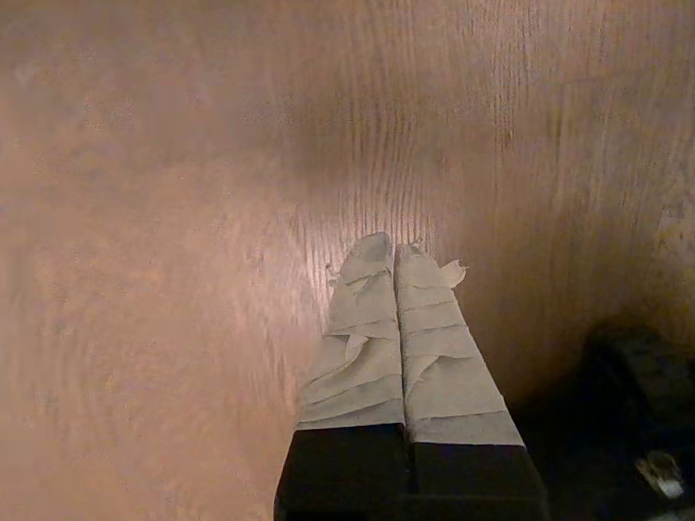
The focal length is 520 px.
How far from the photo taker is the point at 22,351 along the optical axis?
50.6 centimetres

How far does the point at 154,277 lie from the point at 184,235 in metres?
0.054

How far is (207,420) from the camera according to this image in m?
0.597

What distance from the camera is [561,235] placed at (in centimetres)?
56.5

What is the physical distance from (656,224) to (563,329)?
0.159 metres

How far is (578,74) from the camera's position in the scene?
1.581 feet

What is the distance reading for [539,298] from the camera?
601 millimetres

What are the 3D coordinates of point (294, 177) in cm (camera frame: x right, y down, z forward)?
(-4.9, -7.5, 47.4)

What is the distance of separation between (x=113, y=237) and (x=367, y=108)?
257mm

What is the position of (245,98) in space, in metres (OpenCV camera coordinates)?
(-0.086, -0.135, 0.434)

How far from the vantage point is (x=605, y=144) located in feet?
1.716

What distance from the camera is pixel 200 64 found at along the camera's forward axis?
415 millimetres

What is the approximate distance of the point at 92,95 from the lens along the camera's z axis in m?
0.409

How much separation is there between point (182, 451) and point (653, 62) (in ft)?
2.141

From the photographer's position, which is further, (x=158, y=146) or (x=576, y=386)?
(x=576, y=386)

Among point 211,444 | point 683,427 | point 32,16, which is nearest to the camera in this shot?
point 32,16

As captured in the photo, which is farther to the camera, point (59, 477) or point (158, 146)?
point (59, 477)

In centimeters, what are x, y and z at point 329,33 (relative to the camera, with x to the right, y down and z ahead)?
(-1.5, -18.4, 42.3)

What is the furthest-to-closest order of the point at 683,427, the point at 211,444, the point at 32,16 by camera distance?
the point at 211,444 → the point at 683,427 → the point at 32,16

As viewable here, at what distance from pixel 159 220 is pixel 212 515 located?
1.435 ft

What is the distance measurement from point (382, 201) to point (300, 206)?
7.9 centimetres

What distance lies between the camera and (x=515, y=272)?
0.577 meters

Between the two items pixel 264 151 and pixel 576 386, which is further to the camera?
pixel 576 386
